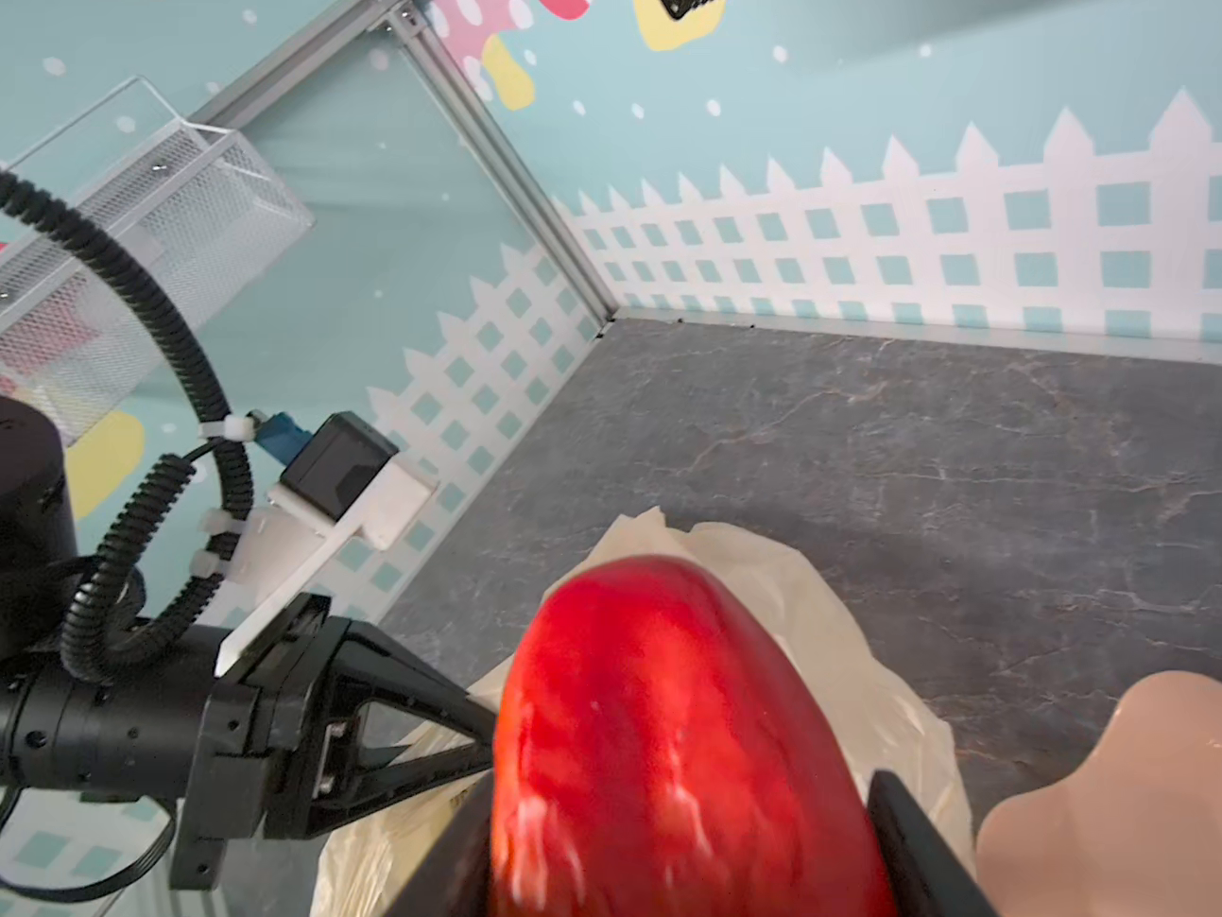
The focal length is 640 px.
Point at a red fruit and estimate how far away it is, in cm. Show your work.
Pixel: (666, 682)
Endpoints: (493, 802), (863, 802)
Size in pixels = 863 - 493 = 370 px
Physical size: about 4.5 cm
Distance = focal length * physical size / size in pixels = 640 * 4.5 / 370 = 7.8 cm
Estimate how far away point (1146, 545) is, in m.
0.379
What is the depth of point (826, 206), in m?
0.575
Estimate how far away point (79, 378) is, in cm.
47.6
